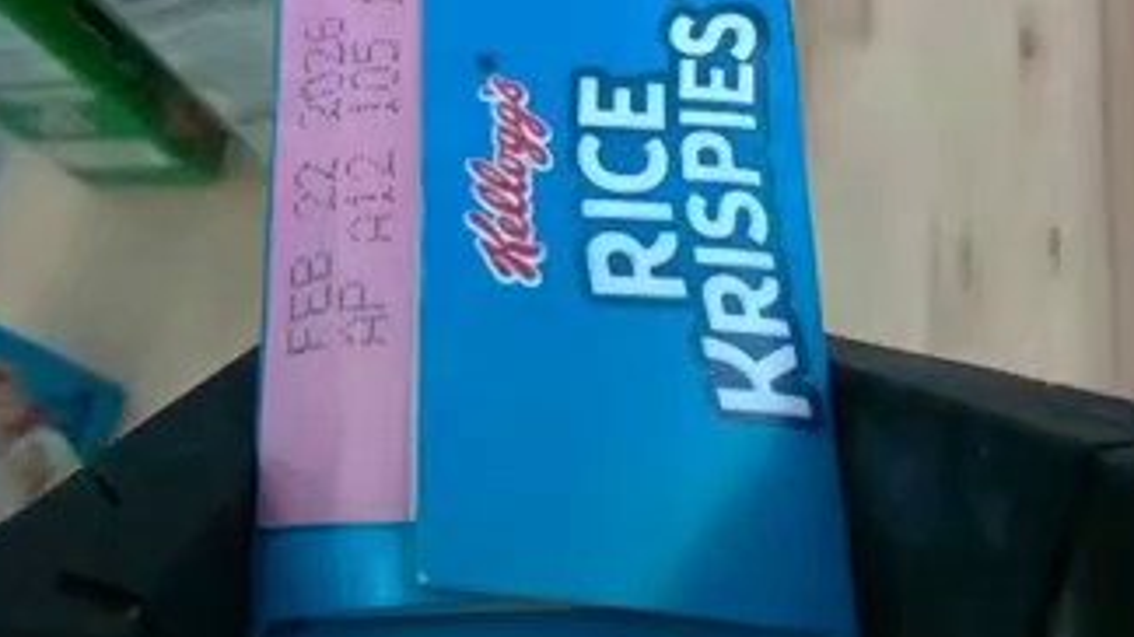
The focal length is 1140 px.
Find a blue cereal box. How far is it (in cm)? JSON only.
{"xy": [554, 526], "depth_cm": 7.3}
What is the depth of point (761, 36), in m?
0.092
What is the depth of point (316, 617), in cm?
7.2
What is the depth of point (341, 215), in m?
0.082
